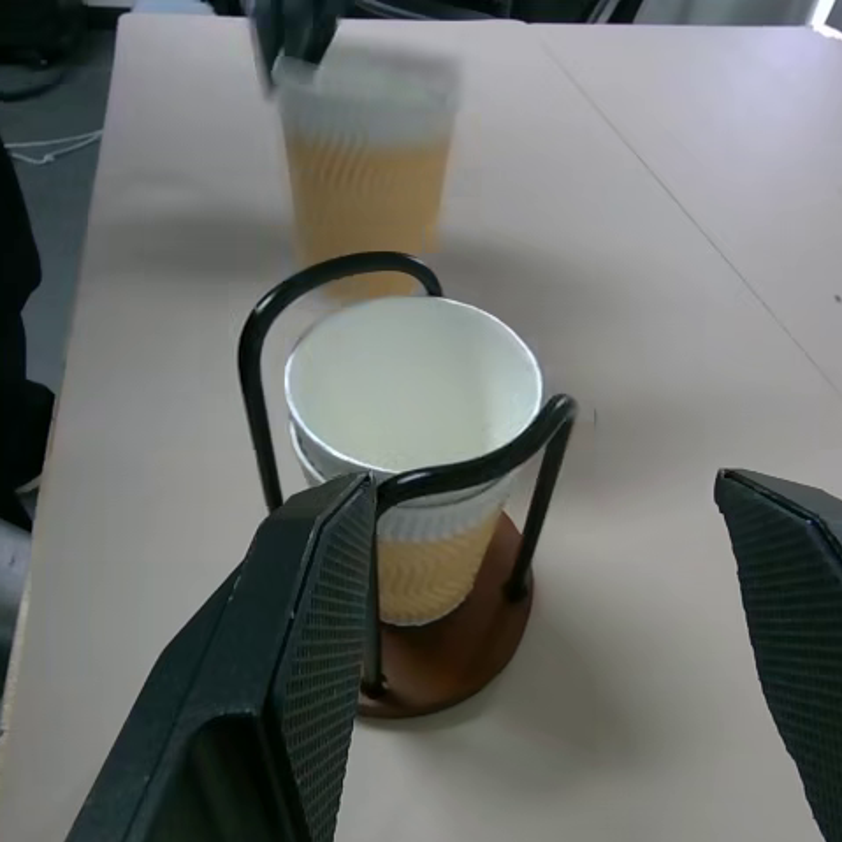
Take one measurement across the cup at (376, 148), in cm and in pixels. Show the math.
Actual size: about 7.1 cm
Endpoints: (287, 158), (451, 140)
Apparent size = sqrt((451 - 287)^2 + (158 - 140)^2) = 165 px
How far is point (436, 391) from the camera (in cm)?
22.1
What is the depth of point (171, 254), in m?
0.39
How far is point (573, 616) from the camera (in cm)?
27.1
